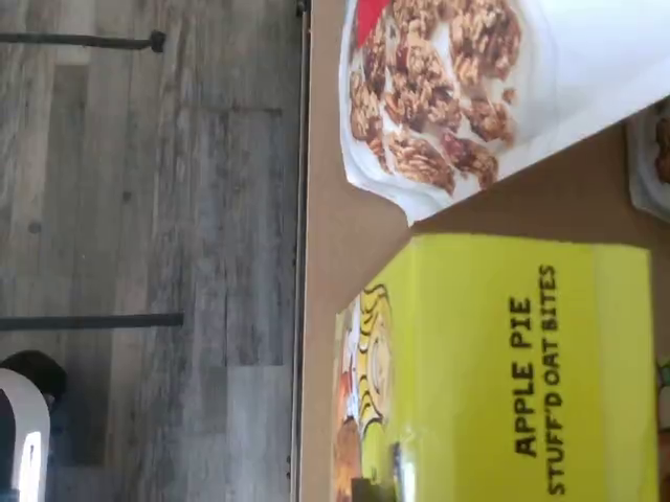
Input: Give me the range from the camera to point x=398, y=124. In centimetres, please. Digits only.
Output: 21.9
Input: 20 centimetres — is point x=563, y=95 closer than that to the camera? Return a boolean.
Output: true
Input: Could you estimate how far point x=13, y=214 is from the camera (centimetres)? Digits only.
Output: 98.8
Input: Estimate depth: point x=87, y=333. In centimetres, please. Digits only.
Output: 96.0
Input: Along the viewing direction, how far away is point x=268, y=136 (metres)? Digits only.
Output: 1.047
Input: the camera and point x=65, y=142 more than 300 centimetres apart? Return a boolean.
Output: false
